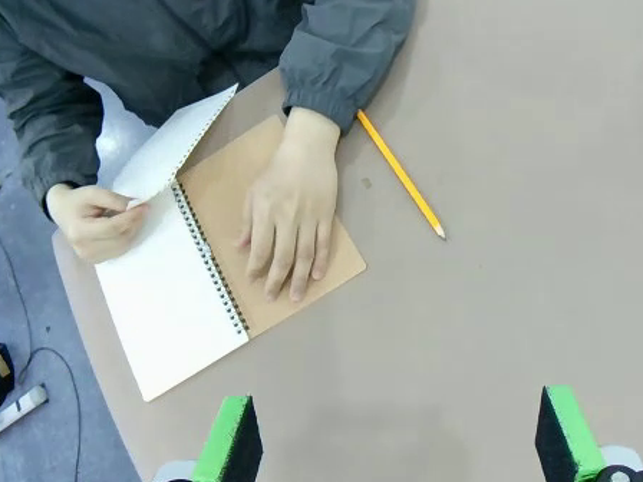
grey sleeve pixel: [345, 50]
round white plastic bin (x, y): can't see any round white plastic bin
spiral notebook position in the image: [193, 291]
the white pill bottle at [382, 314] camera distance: white pill bottle not visible
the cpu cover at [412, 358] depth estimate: not visible
